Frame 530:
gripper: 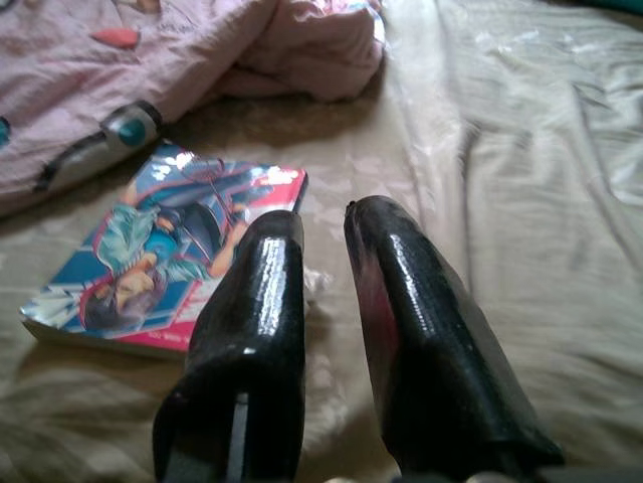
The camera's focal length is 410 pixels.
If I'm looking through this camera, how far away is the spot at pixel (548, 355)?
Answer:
27 centimetres
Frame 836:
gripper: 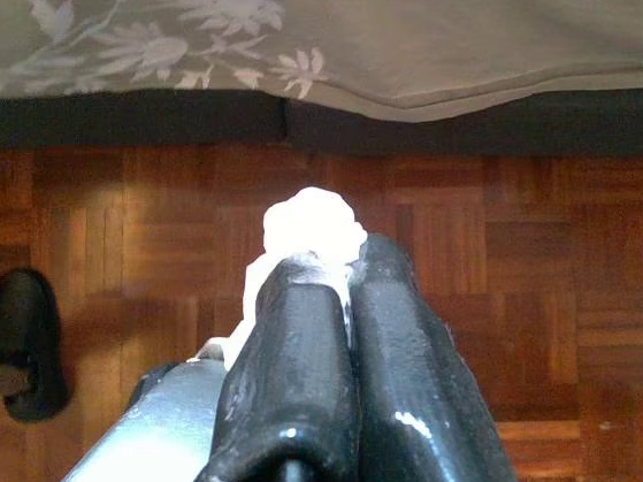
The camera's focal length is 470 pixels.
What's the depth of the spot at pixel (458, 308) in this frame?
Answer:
73 centimetres
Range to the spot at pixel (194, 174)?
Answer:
69 centimetres
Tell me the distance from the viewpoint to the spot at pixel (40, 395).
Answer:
66 centimetres
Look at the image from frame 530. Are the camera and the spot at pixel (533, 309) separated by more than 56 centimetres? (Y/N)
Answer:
N
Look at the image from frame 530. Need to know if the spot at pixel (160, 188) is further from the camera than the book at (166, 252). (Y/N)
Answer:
Y
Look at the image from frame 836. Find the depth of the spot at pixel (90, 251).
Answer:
68 centimetres
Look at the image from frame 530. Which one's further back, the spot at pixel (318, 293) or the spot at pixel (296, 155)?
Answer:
the spot at pixel (296, 155)
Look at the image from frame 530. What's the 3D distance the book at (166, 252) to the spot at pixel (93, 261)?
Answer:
5 centimetres
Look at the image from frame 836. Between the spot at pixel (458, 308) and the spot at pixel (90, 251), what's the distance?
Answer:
57 centimetres
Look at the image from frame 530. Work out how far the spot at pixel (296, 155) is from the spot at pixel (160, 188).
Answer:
14 centimetres
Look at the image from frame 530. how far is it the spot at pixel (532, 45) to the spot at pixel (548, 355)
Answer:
59 centimetres
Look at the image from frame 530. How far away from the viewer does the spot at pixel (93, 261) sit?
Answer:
30 centimetres
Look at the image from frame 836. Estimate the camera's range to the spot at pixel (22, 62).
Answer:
37 centimetres
